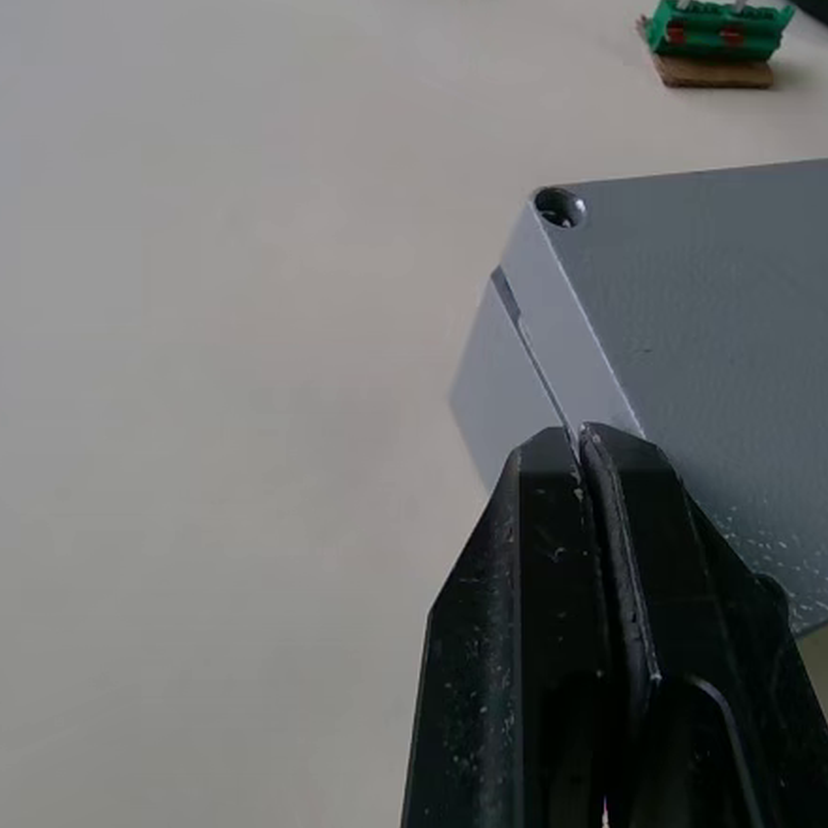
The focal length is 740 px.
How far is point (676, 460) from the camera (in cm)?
9.6
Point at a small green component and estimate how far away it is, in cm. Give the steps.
Pixel: (714, 31)
Endpoints: (717, 59), (720, 5)
Apparent size = √((720 - 717)² + (59 - 5)²) = 54 px
Physical size ≈ 1.5 cm
Distance = focal length × physical size / apparent size = 740 × 1.5 / 54 = 20.6 cm
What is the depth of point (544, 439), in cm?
9.6
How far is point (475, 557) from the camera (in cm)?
7.3
